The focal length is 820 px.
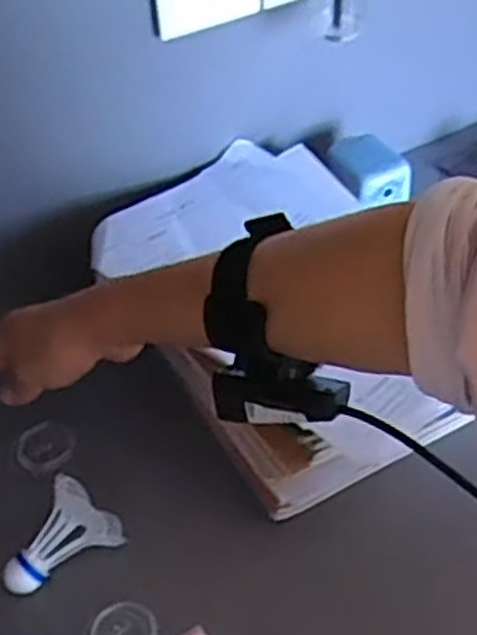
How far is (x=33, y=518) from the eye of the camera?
0.582 m

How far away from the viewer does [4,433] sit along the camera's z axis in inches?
24.51

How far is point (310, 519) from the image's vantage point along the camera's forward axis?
579 mm

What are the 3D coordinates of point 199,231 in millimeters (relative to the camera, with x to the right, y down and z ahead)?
(-31, -69, 675)

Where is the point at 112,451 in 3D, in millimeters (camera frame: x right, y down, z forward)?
(-93, 100, 602)

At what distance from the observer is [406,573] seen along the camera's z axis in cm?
56.0

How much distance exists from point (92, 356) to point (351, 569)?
0.242 meters

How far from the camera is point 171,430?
600mm

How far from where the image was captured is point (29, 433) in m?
0.616

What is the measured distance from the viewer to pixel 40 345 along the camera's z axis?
0.497 m

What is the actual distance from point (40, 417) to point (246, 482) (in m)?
0.163

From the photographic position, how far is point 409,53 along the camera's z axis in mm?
1223

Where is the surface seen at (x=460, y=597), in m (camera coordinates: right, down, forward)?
(0.154, 0.194, 0.545)

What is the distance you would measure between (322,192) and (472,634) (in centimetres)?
38.4

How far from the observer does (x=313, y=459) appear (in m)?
0.562
